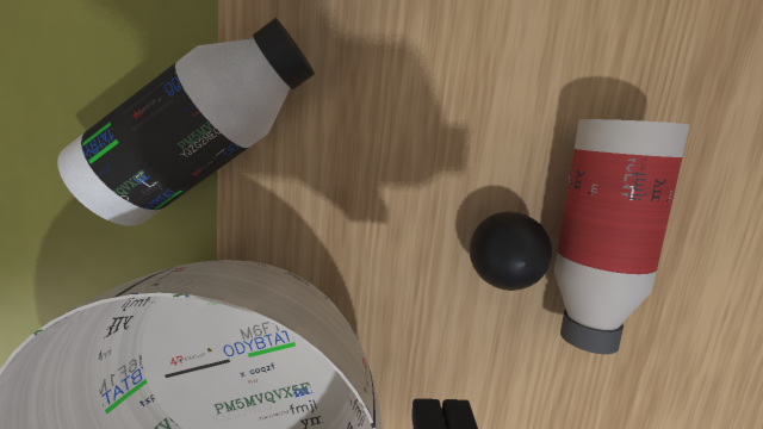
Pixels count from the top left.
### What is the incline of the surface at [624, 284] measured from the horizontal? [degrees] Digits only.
5

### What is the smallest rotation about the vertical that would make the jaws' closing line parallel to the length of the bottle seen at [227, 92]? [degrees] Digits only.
37

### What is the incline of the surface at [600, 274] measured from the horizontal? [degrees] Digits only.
32

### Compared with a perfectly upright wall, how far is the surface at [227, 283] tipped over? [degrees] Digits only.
4

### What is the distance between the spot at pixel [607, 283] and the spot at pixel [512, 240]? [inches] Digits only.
2.0

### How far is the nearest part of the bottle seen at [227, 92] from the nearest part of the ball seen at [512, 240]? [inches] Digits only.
4.6

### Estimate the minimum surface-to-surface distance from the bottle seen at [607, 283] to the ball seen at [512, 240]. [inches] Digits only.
0.2

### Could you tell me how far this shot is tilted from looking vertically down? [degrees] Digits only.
13

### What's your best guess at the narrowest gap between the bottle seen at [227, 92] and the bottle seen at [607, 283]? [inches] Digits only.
5.3

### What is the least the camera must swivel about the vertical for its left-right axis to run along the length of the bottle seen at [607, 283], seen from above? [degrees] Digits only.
86

